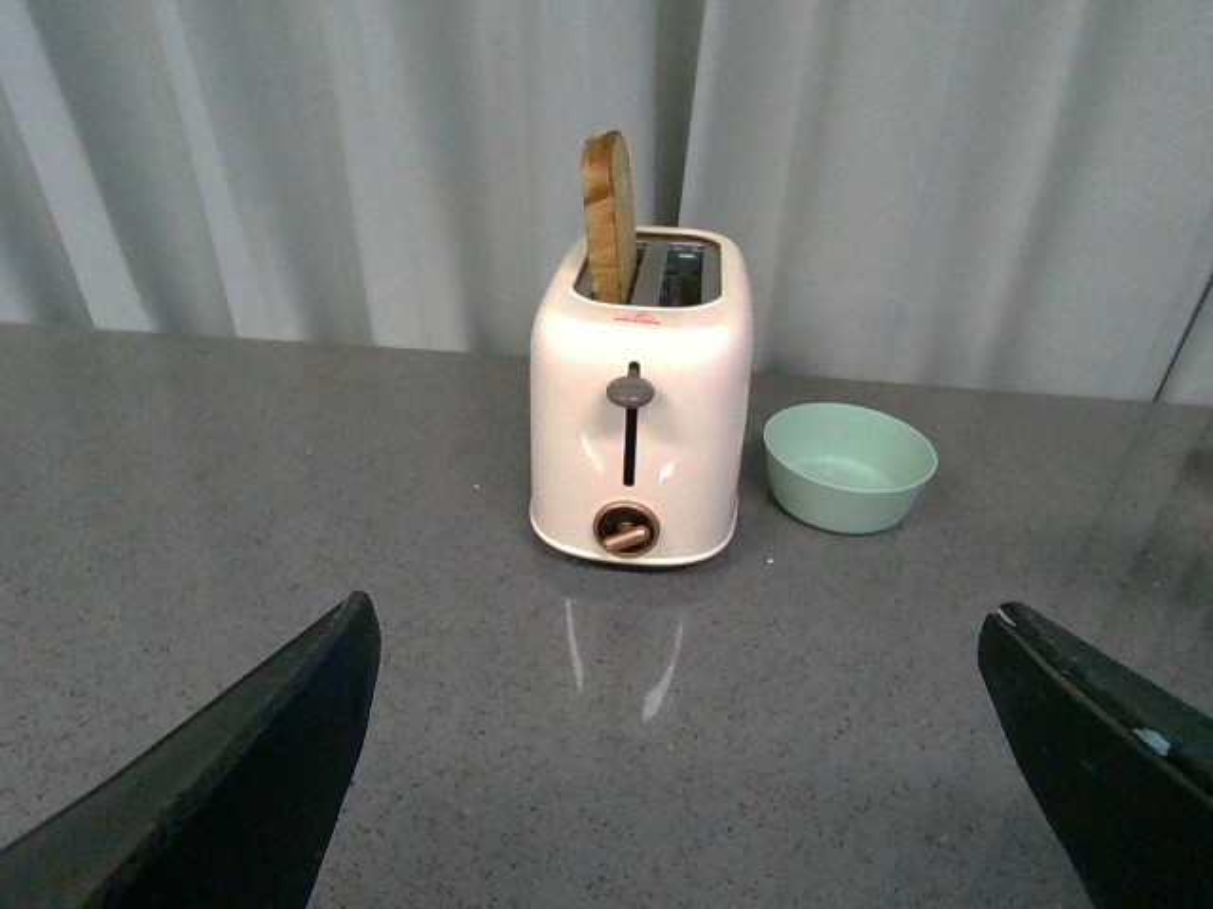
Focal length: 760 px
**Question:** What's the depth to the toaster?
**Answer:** roughly 0.389 meters

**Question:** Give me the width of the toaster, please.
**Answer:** roughly 0.121 meters

